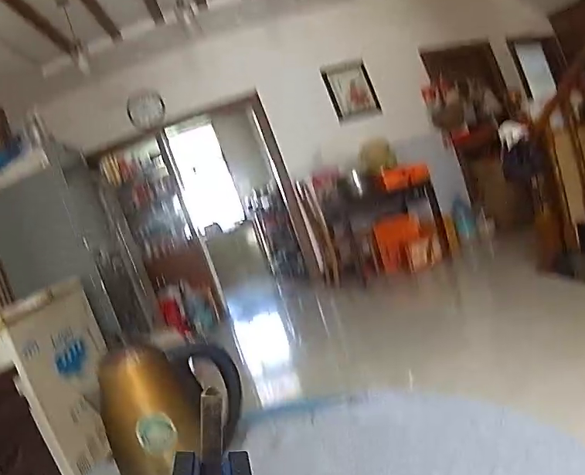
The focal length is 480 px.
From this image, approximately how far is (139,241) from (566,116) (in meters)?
3.94

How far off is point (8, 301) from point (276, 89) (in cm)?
321.7

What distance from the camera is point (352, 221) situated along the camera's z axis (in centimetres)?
428.2

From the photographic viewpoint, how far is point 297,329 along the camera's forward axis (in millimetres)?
3366

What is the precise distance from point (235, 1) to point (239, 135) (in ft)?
4.70

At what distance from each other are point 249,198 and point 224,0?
6.706 feet

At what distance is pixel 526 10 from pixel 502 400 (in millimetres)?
5203

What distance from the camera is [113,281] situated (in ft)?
10.01

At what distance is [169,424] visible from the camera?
22.16 inches

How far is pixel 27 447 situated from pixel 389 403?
2.416 ft

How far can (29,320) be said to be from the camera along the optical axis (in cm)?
173.0

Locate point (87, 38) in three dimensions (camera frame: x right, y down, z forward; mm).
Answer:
(-1620, -1791, 3552)

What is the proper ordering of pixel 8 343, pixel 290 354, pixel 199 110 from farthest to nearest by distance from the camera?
pixel 199 110, pixel 290 354, pixel 8 343

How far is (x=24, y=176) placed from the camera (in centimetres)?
269.7

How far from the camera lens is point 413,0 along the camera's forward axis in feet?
15.50

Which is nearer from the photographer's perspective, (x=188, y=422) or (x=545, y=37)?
(x=188, y=422)

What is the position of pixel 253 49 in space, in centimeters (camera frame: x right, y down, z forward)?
(-31.7, -194.6, 460.3)

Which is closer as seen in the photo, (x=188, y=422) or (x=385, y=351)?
(x=188, y=422)

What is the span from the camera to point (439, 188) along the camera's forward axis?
4.83 meters

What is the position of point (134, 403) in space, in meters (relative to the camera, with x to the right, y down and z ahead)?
(-0.203, 0.213, 0.563)

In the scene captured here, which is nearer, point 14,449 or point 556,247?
point 14,449

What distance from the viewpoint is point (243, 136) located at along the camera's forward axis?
4827 millimetres

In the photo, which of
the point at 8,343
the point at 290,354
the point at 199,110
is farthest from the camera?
the point at 199,110
